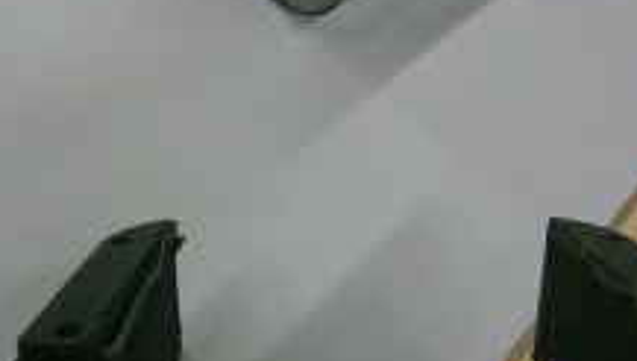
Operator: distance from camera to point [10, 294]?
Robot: 11.4 centimeters
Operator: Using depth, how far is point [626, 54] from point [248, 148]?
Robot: 11.1 centimeters
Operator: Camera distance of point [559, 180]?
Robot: 15.1 centimeters
